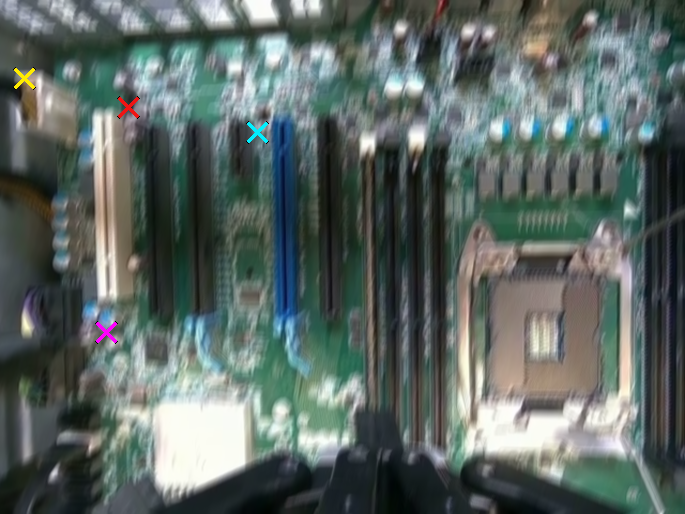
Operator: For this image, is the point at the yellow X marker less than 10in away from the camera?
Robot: Yes
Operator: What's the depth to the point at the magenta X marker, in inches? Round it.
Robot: 8in
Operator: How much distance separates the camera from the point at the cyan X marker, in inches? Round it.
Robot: 8in
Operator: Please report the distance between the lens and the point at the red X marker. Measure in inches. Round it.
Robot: 8in
